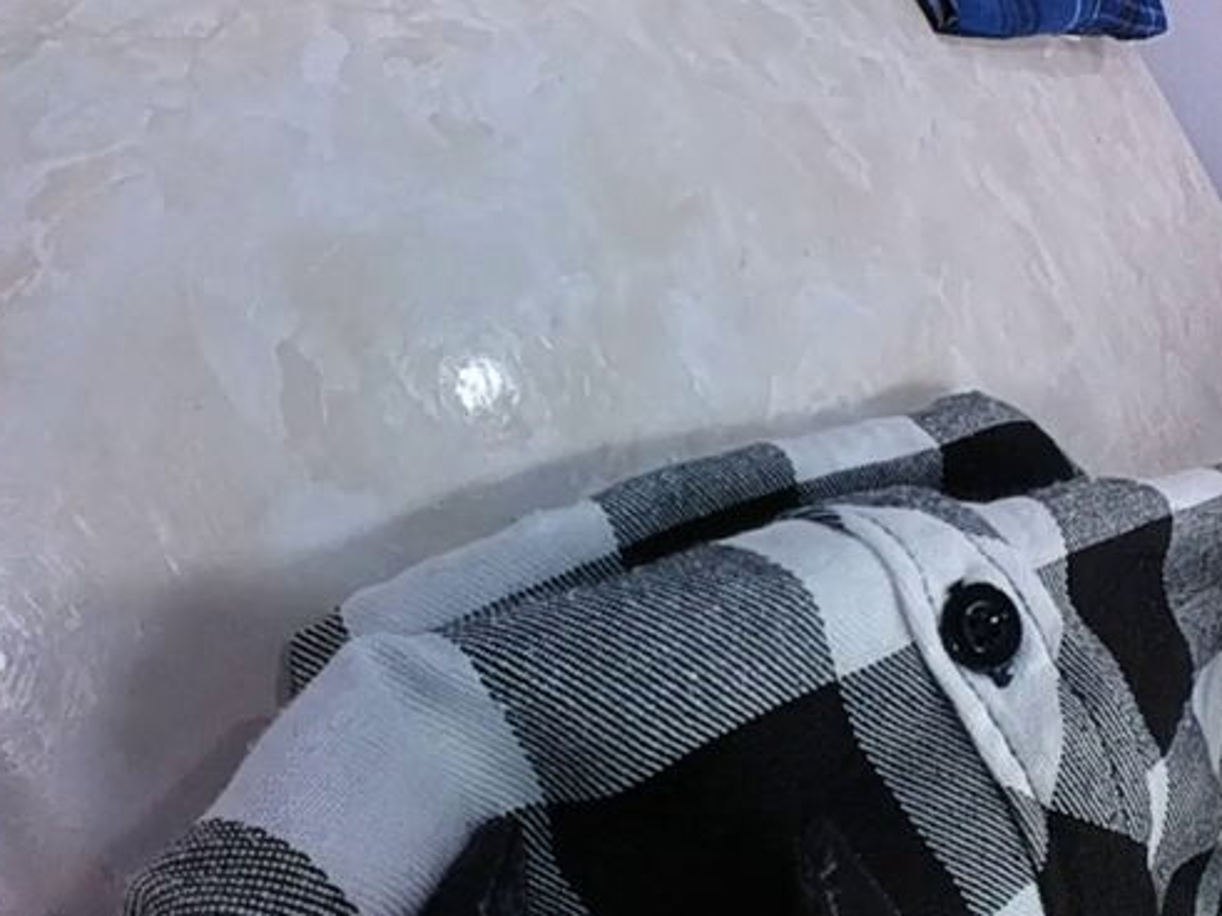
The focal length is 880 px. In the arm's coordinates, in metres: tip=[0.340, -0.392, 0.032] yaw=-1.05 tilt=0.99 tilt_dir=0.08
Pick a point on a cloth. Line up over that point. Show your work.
Cloth: pixel (700, 663)
Where the gripper would land: (655, 852)
Error right in the picture ≈ -0.001 m
Error up in the picture ≈ 0.021 m
Picture right, in the arm's axes = (cos(yaw), sin(yaw)) = (cos(-1.05), sin(-1.05)) = (0.498, -0.867)
Picture up, in the arm's axes = (-sin(yaw), cos(yaw)) = (0.867, 0.498)
Move = error right × picture right + error up × picture up = -0.001 × (0.498, -0.867) + 0.021 × (0.867, 0.498) = (0.018, 0.011) m
New position = tip + move = (0.340, -0.392) + (0.018, 0.011) = (0.358, -0.381) m
Distance to move = √(0.018² + 0.011²) = 0.021 m
Lined up before moving (within 0.02 m)? 0.021 ≥ 0.02, so no
